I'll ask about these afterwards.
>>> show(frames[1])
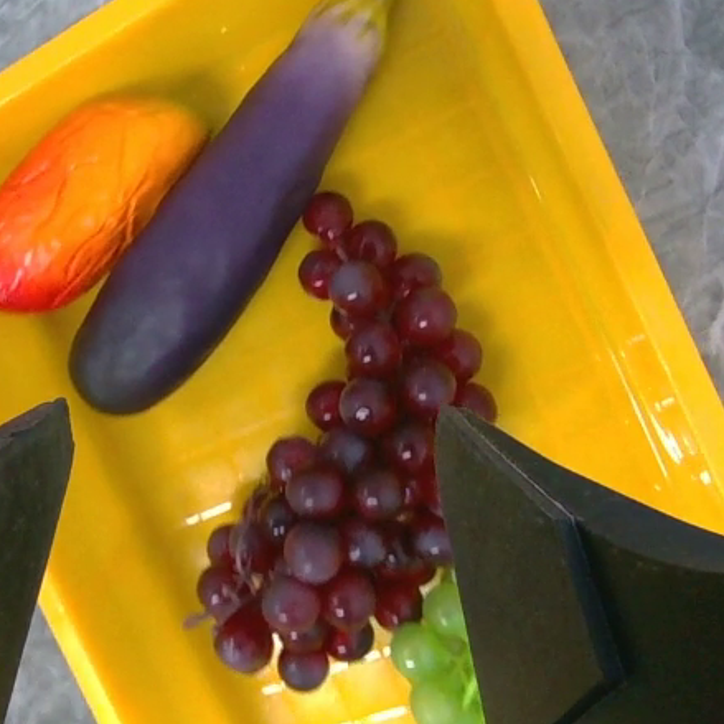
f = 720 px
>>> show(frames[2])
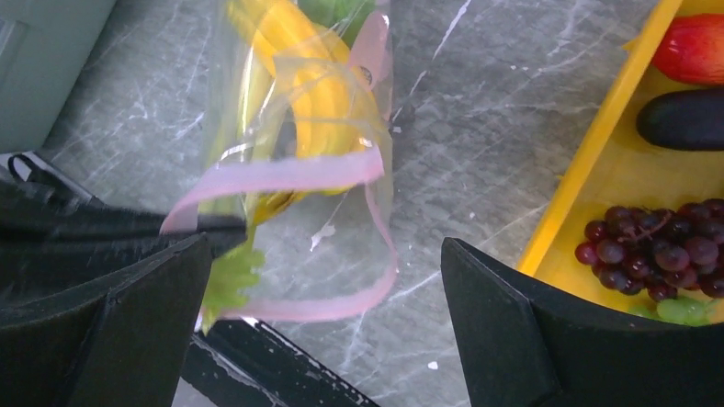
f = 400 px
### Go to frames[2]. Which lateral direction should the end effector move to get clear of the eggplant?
left

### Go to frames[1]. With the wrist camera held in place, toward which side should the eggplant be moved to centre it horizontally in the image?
right

